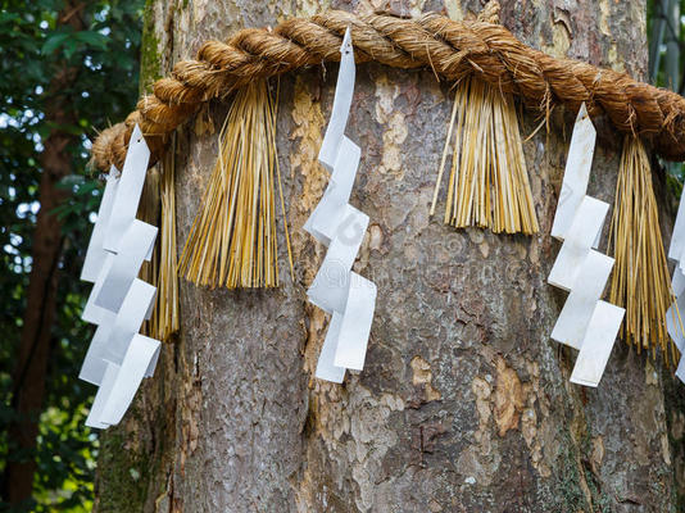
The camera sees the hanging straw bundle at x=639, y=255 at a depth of 1.69m.
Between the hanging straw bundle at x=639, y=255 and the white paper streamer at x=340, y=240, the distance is 0.46m.
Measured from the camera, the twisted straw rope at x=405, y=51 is 1.53m away.
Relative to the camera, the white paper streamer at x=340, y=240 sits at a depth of 1.50m.
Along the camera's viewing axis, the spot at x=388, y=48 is 1.53m out.
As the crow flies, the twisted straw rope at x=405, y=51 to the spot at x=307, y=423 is 0.51m.
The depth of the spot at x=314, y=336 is 1.58m.
